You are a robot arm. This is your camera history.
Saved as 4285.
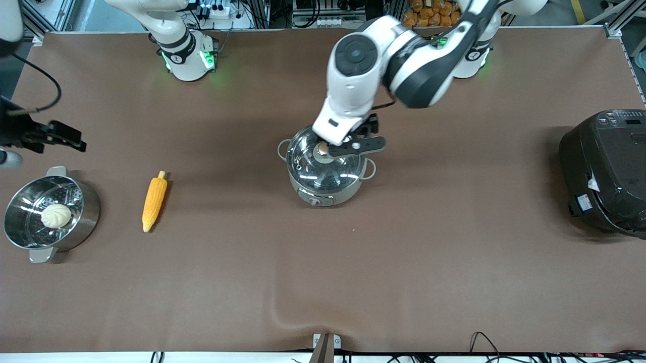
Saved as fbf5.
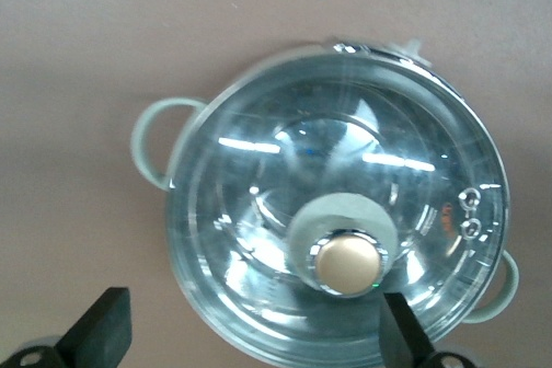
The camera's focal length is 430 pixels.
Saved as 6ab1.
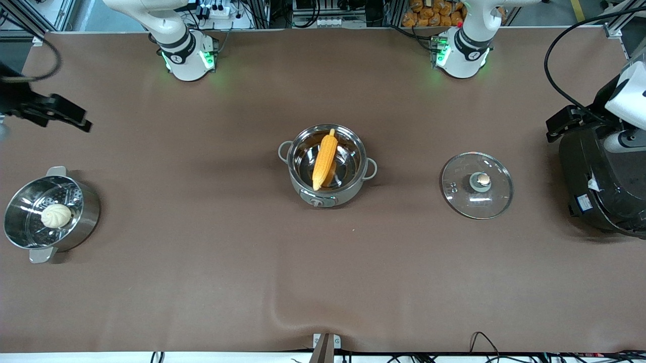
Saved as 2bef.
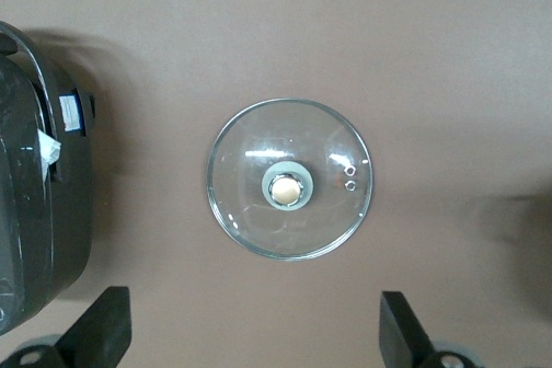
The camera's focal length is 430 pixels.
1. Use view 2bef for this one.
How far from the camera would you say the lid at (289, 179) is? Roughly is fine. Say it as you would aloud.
Fifty-six centimetres.
